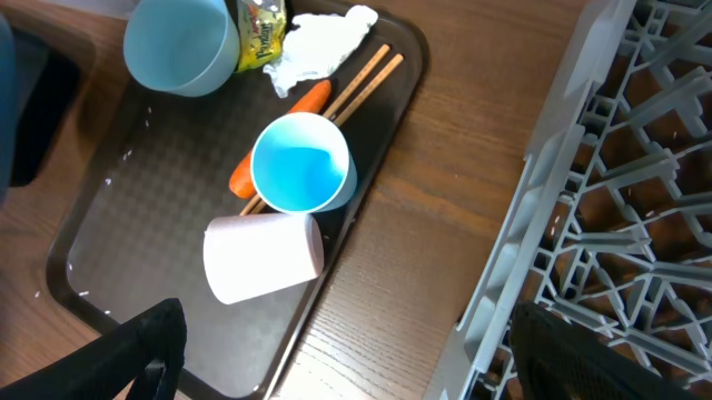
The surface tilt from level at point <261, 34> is 15 degrees.
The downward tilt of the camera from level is 76 degrees.
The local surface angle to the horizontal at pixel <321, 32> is 7 degrees.
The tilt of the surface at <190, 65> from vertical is 79 degrees.
